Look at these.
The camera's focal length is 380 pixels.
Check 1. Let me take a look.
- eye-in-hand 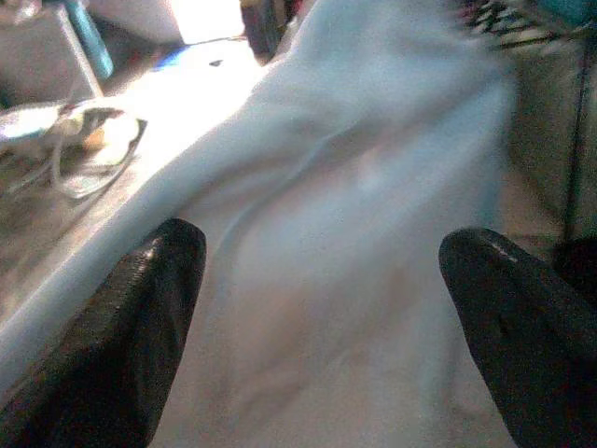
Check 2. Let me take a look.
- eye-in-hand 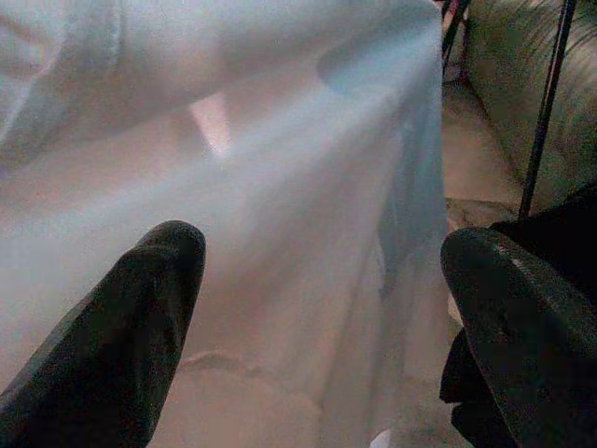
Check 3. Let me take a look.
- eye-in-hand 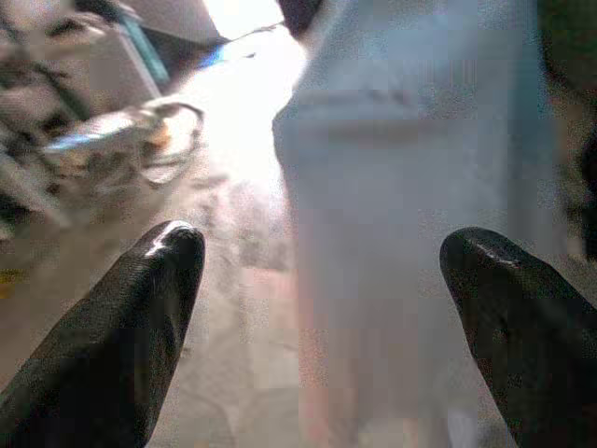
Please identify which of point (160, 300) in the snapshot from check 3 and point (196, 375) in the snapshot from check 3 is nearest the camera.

point (160, 300) in the snapshot from check 3

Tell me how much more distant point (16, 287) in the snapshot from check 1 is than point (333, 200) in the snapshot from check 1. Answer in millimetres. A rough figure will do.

roughly 861mm

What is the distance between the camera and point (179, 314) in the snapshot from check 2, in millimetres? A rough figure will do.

roughly 84mm

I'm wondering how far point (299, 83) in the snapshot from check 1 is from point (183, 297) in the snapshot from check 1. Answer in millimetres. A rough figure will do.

roughly 71mm

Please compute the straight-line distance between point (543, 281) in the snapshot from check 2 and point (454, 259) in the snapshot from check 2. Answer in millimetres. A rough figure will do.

roughly 29mm

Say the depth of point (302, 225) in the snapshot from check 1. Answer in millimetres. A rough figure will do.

roughly 139mm

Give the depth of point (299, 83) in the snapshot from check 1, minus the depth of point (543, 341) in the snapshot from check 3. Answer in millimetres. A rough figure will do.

51mm

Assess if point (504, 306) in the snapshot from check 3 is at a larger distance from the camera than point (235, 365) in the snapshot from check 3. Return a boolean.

false

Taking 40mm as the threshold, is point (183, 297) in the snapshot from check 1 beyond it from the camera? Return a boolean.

true

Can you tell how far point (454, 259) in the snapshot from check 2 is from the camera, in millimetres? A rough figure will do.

roughly 96mm

